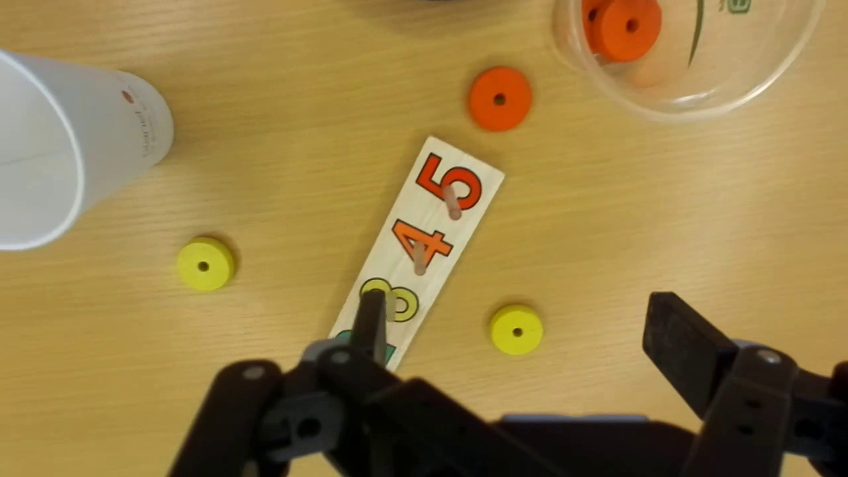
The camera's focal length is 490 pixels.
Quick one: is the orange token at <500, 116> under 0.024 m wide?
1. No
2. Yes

1

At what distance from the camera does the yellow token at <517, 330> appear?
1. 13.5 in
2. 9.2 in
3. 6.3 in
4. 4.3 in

1

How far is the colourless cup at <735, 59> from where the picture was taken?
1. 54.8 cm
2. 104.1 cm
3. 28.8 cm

3

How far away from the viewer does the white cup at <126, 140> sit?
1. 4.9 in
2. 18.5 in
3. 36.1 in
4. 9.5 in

4

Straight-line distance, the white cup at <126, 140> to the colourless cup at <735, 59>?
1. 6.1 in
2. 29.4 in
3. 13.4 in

3

